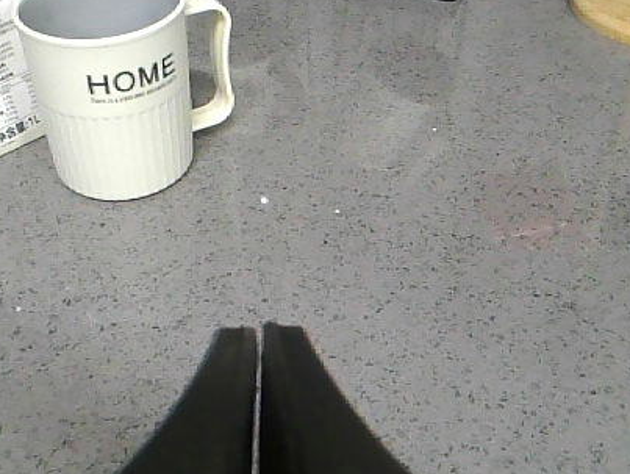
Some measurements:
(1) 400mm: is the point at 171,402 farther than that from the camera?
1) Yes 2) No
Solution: 2
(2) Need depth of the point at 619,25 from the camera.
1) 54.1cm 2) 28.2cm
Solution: 1
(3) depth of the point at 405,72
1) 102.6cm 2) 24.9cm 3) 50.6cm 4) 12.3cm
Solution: 3
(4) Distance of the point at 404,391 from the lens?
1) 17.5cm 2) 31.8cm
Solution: 2
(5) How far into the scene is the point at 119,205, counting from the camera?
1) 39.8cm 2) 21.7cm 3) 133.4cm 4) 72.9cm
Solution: 1
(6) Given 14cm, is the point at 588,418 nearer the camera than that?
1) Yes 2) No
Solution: 2
